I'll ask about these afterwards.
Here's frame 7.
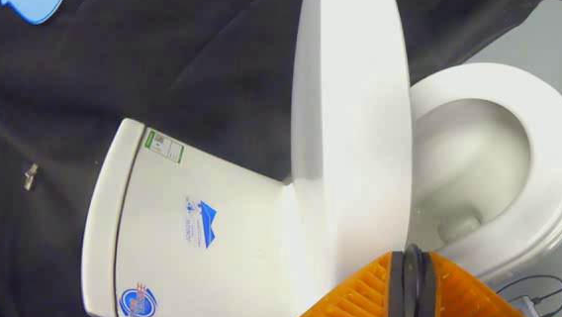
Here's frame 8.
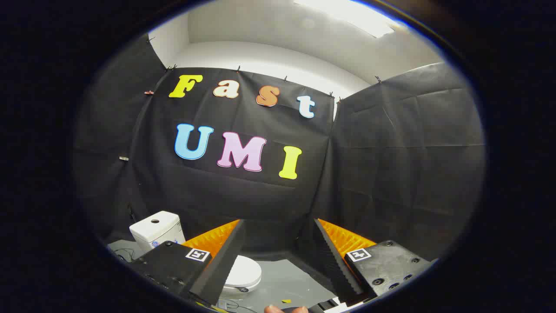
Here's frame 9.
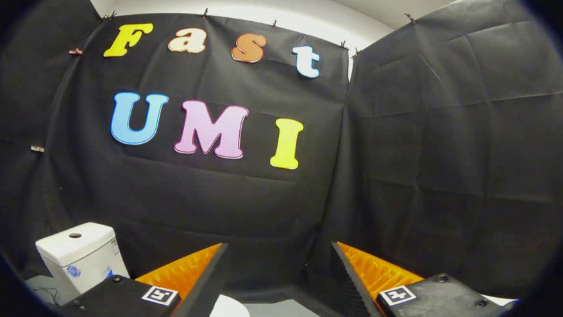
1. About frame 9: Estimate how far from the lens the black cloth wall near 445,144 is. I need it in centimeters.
60.4 centimetres
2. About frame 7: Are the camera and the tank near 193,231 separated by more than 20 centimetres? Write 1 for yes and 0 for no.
1
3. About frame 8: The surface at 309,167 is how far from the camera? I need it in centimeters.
124.0 centimetres
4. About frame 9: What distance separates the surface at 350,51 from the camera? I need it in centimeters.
132.7 centimetres
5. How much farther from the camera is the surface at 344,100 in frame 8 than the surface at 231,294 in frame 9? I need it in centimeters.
19.0 centimetres
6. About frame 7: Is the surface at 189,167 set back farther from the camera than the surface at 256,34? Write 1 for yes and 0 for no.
0
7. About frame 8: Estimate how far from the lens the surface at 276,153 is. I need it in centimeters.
117.1 centimetres
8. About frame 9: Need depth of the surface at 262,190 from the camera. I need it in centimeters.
108.7 centimetres
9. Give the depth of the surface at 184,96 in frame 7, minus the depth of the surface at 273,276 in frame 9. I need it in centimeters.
-21.0 centimetres
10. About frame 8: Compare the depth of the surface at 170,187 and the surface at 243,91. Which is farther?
The surface at 243,91
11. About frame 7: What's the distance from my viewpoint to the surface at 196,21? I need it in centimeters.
73.2 centimetres
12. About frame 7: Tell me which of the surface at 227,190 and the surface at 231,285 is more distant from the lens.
The surface at 227,190
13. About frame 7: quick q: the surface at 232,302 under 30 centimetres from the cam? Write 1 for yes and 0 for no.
0
